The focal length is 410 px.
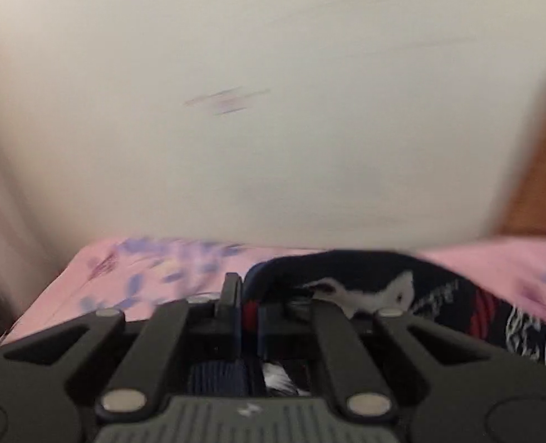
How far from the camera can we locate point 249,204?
0.550m

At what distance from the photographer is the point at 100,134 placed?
1.889ft

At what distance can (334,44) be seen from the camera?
1.208ft

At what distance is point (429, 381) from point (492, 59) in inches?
13.53

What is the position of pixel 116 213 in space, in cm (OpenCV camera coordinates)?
(-26.9, -1.2, 68.1)

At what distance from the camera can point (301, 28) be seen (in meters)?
0.370

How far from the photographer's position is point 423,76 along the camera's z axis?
0.352 m

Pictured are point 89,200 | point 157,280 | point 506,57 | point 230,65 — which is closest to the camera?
point 506,57

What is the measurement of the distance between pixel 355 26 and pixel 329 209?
0.223 m

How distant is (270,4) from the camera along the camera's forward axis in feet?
1.201

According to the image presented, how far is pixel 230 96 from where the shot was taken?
1.491 feet

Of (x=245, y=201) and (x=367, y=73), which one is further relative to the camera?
(x=245, y=201)

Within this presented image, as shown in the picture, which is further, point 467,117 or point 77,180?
point 77,180

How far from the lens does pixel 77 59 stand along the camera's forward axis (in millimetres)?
500

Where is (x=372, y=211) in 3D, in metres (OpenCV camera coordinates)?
(0.115, -0.011, 0.474)

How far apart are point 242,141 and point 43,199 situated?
0.500 meters

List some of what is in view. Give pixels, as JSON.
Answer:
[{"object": "sweater", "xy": [373, 289]}]

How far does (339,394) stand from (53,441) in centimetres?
4.4
